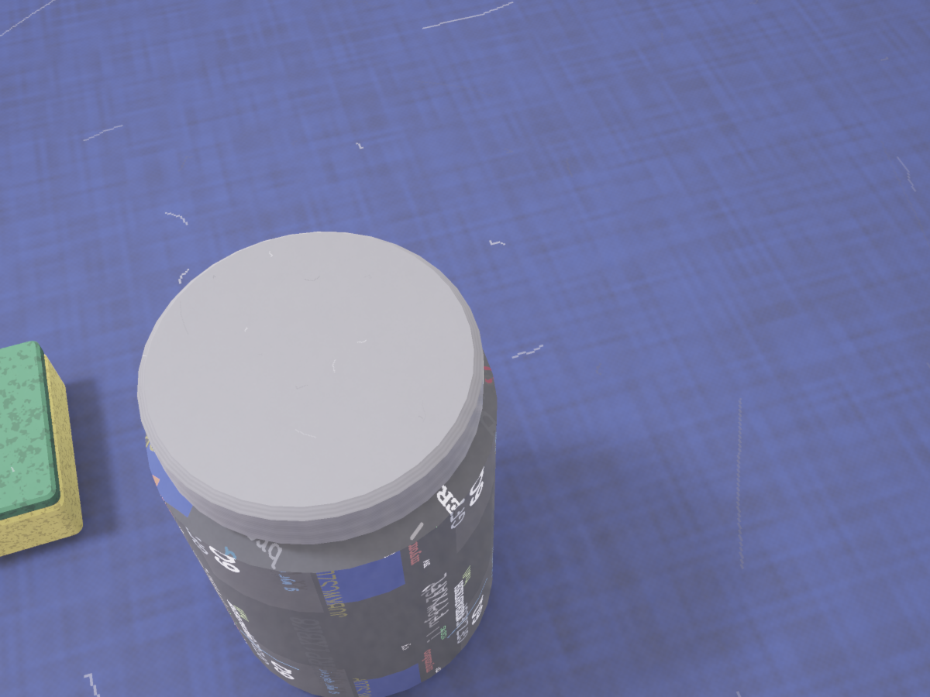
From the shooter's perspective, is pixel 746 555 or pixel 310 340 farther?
pixel 746 555

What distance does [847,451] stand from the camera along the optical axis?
33.3cm

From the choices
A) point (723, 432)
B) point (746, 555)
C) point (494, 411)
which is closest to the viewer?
point (494, 411)

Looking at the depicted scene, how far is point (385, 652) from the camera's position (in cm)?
25.6

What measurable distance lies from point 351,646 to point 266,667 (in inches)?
2.40

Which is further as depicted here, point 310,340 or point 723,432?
point 723,432

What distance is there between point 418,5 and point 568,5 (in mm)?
68

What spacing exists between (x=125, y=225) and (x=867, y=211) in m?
0.28

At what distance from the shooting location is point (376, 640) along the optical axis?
24.6cm

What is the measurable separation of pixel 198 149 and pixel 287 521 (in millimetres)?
257

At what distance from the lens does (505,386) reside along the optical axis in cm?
34.9

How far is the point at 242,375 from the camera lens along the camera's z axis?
211 mm

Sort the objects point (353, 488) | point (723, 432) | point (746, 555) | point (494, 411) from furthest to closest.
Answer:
1. point (723, 432)
2. point (746, 555)
3. point (494, 411)
4. point (353, 488)

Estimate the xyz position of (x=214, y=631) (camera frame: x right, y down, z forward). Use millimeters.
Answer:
(-74, 83, 302)

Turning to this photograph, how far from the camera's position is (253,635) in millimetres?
261

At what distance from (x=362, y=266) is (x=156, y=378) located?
0.05 metres

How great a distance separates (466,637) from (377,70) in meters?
0.25

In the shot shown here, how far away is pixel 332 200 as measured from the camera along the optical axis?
0.40 m

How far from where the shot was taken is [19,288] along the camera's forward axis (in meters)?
0.38

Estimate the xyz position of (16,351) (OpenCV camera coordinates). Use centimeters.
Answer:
(-14.2, 0.1, 32.6)

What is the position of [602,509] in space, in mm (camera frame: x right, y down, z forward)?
(43, 51, 323)

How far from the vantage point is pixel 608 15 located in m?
0.46
